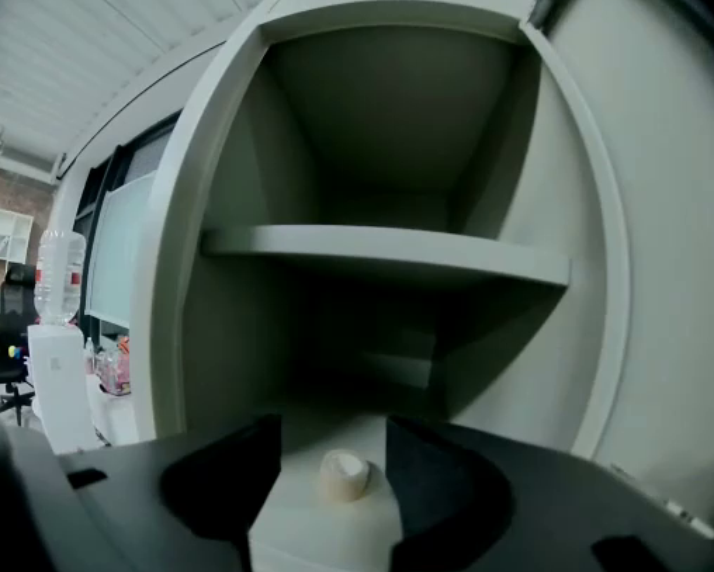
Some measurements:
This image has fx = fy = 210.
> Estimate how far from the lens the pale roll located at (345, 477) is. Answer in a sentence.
I'd say 0.128 metres.
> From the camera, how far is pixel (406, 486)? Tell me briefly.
0.061 metres.
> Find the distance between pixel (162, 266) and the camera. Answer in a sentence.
It's 0.097 metres away.
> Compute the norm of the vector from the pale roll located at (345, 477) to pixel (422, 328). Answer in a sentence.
They're about 0.377 metres apart.
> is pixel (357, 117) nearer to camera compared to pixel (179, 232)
no
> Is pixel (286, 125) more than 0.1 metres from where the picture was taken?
yes
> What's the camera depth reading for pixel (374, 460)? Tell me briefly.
0.183 metres or so.
